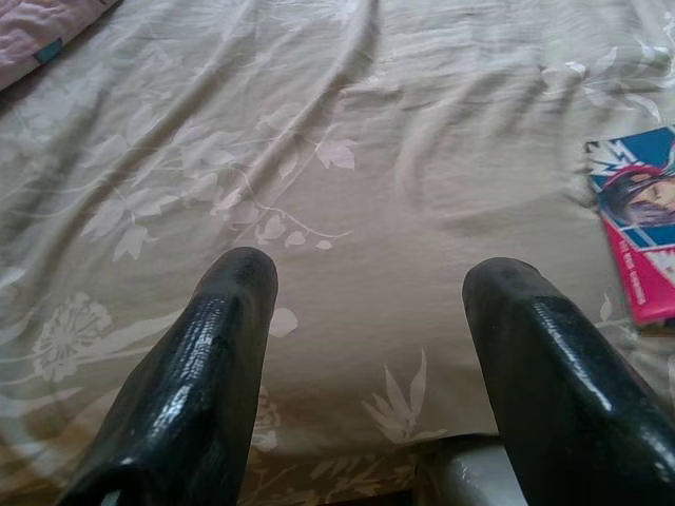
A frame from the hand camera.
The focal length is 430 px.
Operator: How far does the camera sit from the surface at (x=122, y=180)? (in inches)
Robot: 14.1 inches.
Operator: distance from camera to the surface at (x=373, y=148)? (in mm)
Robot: 368 millimeters.
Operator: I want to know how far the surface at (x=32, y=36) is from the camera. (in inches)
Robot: 16.1 inches.
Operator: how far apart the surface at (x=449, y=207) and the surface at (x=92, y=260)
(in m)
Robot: 0.279 meters.
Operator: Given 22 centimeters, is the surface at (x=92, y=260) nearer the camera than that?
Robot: No.
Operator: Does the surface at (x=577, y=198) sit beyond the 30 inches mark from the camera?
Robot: No.
